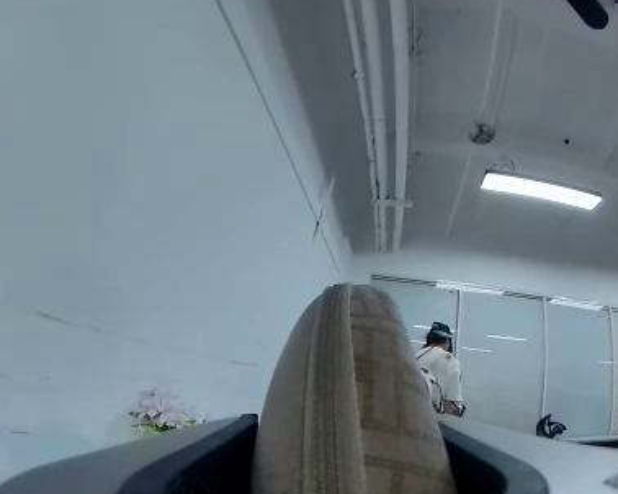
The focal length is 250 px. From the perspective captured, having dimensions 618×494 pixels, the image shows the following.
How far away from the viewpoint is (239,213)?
0.97 meters

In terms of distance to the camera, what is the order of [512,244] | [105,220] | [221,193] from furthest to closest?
[512,244] > [221,193] > [105,220]

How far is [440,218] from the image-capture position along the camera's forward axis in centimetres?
292.9

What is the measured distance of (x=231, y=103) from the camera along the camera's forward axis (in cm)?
87.2

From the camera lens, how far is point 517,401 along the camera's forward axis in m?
1.68

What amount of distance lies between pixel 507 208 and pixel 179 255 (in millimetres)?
3338

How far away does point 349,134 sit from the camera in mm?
2309

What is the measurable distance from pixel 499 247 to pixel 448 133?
147.7 cm

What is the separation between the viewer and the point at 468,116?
2.04 m

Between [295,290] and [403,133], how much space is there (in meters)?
1.26

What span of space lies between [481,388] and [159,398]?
271.7 cm

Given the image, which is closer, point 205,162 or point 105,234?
point 105,234

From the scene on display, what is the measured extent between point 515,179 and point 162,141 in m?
2.26

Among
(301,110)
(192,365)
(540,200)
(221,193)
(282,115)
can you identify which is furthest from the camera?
(540,200)

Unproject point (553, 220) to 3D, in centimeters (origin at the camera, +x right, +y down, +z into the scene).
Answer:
(294.6, -49.8, 227.4)

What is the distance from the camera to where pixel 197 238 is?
2.530 ft

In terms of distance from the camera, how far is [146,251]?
0.60 m

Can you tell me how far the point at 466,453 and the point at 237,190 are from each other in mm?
1003

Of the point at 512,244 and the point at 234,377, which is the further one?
the point at 512,244

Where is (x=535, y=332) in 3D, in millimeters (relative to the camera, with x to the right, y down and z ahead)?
(2490, 821, 1967)

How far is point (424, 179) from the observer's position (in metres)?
2.79

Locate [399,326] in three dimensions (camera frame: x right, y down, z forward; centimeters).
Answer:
(3.6, 3.1, 9.0)
